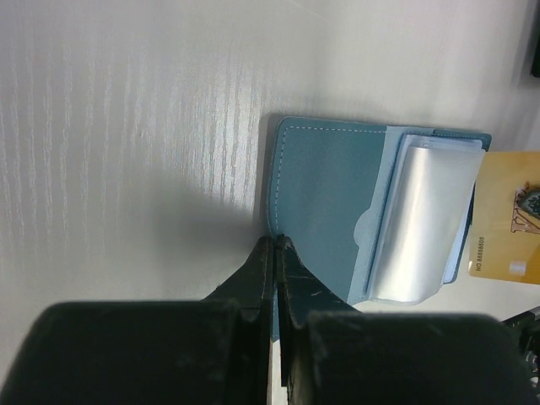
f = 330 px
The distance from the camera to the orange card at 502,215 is 20.2 cm.
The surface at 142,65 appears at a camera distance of 10.3 cm.
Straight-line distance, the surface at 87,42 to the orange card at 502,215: 22.9 cm.
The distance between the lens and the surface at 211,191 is 12.9 cm.
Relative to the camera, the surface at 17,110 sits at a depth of 9.1 cm.
